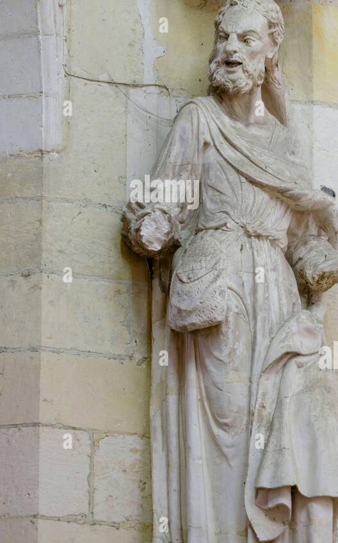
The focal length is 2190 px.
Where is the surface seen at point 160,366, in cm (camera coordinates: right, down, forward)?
(-3, 31, 711)

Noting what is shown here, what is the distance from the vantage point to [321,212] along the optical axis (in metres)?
7.28

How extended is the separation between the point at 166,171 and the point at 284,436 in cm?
97

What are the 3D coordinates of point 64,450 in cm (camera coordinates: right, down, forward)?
(-33, 57, 698)

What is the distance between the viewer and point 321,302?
7.27 m

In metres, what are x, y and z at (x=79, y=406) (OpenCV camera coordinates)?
(-0.29, 0.43, 7.04)

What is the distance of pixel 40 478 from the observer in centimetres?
690

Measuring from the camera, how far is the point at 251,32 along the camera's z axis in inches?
285

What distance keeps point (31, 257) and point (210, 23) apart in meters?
1.11

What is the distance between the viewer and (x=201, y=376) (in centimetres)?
699

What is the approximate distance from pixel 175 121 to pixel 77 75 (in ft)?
1.24

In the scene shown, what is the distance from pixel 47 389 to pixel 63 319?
0.25 m

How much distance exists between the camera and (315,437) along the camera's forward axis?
6.84 metres

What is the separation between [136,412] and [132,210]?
66 centimetres

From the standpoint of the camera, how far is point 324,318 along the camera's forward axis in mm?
7393

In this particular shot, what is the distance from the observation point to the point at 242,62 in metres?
7.23

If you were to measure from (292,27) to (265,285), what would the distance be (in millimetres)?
1082

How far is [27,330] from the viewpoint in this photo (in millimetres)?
7060
